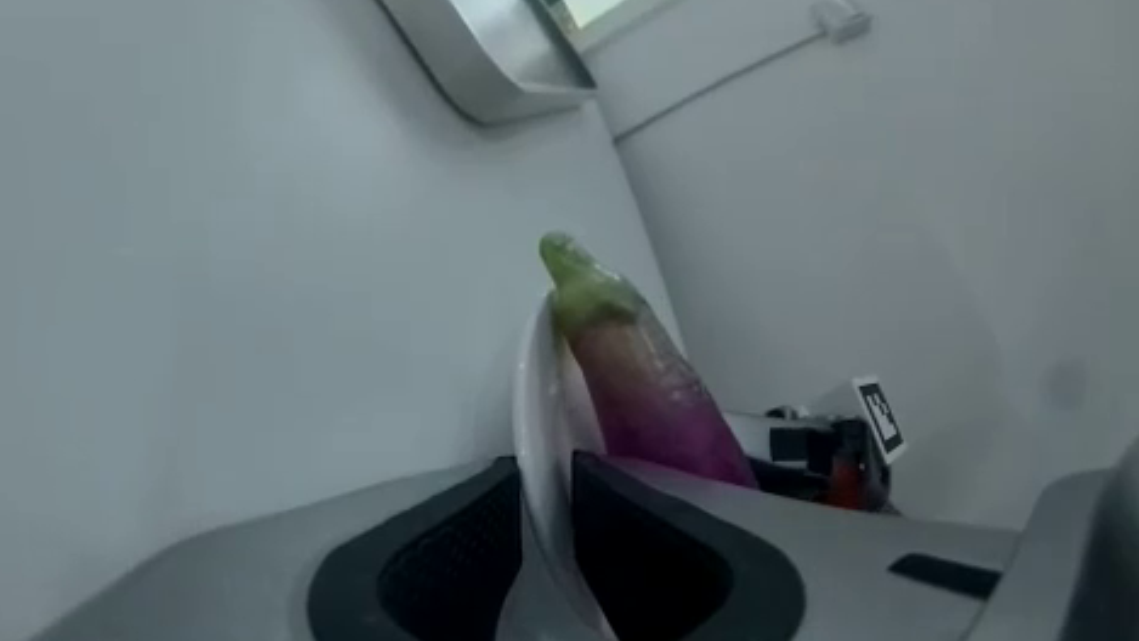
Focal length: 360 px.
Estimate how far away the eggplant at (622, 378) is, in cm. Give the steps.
Physical size ≈ 3.4 cm
Edges: (590, 397), (676, 347)
Apparent size = √((676 − 590)² + (397 − 347)²) = 99 px
Depth = focal length × physical size / apparent size = 360 × 3.4 / 99 = 12.4 cm
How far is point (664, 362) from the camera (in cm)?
11.7
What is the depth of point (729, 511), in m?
0.069
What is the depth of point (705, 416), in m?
0.113
